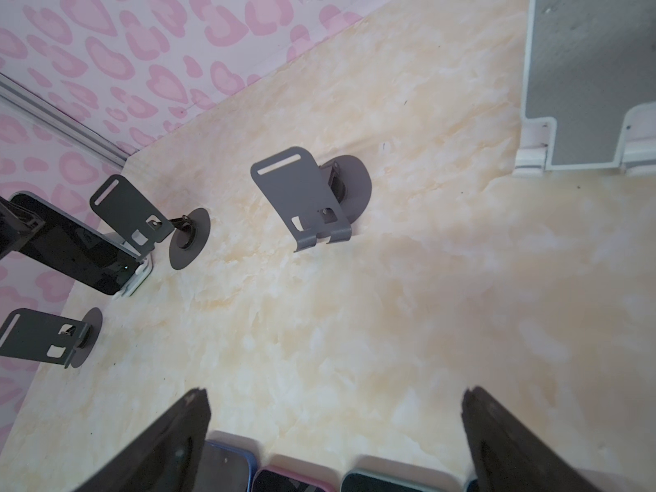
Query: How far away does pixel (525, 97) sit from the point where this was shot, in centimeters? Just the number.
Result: 15.8
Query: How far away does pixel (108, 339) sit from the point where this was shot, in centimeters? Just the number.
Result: 40.5
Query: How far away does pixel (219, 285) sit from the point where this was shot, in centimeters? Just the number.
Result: 31.7
